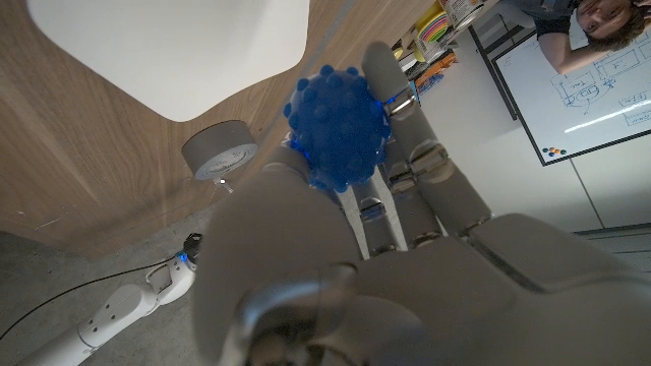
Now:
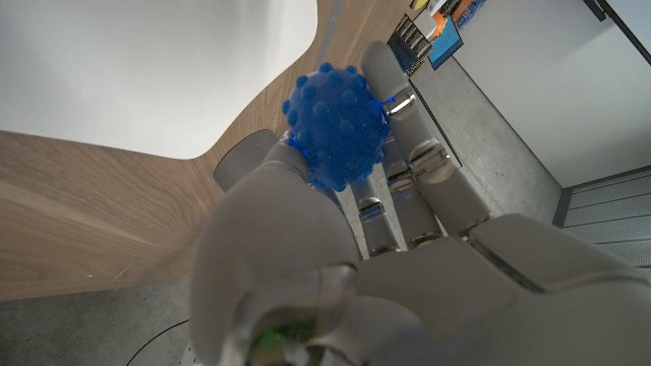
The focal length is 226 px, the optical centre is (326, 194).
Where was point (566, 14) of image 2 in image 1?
[493, 108]
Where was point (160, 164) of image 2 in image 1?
[142, 118]
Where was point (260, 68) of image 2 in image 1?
[253, 68]
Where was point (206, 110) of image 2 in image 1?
[202, 85]
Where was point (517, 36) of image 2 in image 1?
[460, 113]
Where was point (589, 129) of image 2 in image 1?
[500, 200]
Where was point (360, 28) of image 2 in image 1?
[336, 66]
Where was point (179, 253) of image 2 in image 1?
[116, 222]
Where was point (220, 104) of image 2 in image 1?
[214, 84]
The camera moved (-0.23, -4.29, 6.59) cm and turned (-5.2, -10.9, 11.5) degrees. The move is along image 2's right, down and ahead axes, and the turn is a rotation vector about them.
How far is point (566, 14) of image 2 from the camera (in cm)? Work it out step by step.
In image 1: (493, 108)
Lens distortion: small, but non-square pixels can throw off triangulation
Depth ≈ 144.3 cm
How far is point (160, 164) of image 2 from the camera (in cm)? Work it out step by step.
In image 1: (142, 118)
Lens distortion: small, but non-square pixels can throw off triangulation
Depth ≈ 26.8 cm
